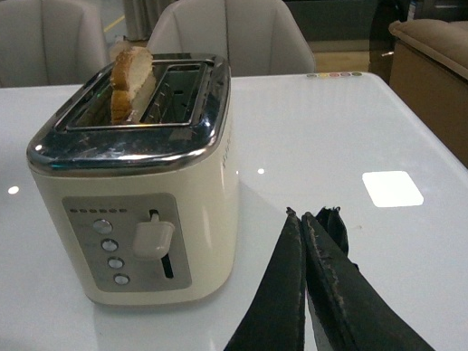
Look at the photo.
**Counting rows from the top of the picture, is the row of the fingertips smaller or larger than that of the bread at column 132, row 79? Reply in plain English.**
The row number is larger for the fingertips.

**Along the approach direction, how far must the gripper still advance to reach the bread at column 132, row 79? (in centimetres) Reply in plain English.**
The forward offset of the bread at column 132, row 79 from the gripper's fingertips along the approach axis is 24.1 centimetres.

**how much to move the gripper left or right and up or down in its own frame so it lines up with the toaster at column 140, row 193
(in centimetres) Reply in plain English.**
To line the gripper up with the toaster at column 140, row 193 in its own frame, it should move 9.3 centimetres to the left and 9.5 centimetres down.

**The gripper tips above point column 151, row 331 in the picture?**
Yes.

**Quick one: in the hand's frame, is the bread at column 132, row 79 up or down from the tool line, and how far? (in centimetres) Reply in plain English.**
The gripper's vertical error to the bread at column 132, row 79, expressed in its own frame, is 5.0 centimetres down.

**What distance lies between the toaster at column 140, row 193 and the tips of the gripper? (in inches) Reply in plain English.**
The straight-line distance between the gripper tips and the toaster at column 140, row 193 is 7.3 inches.

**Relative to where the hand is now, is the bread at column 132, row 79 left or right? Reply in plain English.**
With the gripper as reference, the bread at column 132, row 79 sits to the left.

